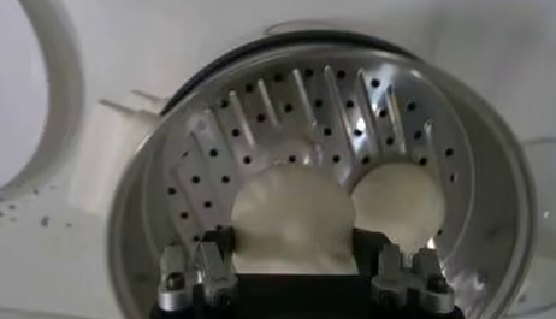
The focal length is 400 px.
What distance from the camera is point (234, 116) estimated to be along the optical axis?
1.007ft

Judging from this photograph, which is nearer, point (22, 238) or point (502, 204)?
point (502, 204)

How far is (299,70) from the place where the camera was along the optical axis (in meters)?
0.295

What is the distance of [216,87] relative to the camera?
0.283 m

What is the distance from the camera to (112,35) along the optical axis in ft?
1.338

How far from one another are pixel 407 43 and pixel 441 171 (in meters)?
0.175

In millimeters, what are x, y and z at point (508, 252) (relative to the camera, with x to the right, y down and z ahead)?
(177, 71, 309)

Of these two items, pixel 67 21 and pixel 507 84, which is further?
pixel 507 84

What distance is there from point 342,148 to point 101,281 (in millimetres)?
391

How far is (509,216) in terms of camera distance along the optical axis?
1.002ft

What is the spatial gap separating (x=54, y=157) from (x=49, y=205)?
0.215ft

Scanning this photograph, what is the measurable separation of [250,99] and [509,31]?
332 mm

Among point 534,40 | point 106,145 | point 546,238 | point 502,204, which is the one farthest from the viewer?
point 546,238

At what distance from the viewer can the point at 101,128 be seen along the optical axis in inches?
10.08

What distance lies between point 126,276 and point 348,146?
0.630 feet

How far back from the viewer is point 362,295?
0.516 ft

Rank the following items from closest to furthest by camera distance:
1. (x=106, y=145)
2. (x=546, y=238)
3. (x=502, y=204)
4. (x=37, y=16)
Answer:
(x=106, y=145) < (x=502, y=204) < (x=37, y=16) < (x=546, y=238)

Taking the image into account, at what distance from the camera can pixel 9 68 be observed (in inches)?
15.87

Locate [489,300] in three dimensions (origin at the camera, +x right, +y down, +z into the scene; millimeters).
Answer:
(166, 111, 318)

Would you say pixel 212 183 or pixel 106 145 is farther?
pixel 212 183

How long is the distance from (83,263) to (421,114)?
450 millimetres

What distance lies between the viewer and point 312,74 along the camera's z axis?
11.66 inches

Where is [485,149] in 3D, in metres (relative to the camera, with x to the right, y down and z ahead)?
(0.158, -0.007, 0.304)
